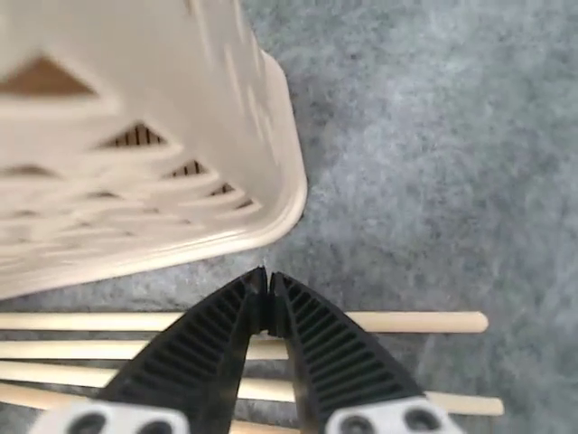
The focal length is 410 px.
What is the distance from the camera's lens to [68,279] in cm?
13.7

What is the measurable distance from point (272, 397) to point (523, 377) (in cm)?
7.1

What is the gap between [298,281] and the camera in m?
0.121

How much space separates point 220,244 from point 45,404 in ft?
0.256

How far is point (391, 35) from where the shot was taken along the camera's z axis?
0.139m

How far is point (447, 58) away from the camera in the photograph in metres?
0.133

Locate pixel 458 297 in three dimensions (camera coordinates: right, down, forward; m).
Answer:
(0.047, 0.023, 0.119)

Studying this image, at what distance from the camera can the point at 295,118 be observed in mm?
139

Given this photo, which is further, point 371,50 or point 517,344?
point 371,50

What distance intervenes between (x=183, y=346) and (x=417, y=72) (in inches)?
4.29

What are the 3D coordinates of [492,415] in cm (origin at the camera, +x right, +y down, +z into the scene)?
(5.3, 5.4, 11.2)

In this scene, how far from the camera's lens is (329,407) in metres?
0.080

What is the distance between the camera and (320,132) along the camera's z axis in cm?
13.7

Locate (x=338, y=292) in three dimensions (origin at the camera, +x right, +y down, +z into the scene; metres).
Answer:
(0.012, 0.023, 0.125)

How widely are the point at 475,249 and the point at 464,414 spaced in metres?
0.046

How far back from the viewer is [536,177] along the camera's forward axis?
12.1 cm

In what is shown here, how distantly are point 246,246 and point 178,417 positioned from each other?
6.0 centimetres

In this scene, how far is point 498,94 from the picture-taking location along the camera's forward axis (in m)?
0.128

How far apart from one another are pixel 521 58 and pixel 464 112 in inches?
0.97
